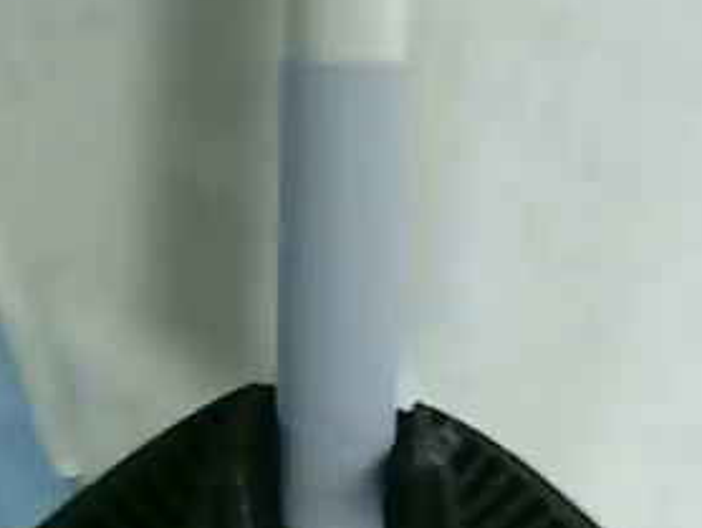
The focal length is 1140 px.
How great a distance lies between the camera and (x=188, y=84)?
0.13 metres

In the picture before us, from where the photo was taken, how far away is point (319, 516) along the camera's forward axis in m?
0.13

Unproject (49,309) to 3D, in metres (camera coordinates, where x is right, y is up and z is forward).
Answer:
(-0.036, -0.006, 0.138)

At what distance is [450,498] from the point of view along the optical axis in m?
0.11

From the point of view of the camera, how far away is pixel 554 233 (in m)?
0.14

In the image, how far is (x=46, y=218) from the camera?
0.14 m

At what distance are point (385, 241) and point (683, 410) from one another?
0.05m

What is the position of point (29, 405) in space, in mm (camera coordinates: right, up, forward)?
(-39, -17, 141)

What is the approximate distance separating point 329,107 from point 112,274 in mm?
38

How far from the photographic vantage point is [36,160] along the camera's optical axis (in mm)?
132

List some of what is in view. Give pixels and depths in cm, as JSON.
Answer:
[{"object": "pen", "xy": [339, 183], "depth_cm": 11.7}]

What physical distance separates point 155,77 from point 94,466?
0.163ft

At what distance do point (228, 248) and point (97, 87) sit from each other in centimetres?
2.4

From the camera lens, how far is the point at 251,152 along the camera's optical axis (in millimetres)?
135

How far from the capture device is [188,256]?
13.7 centimetres
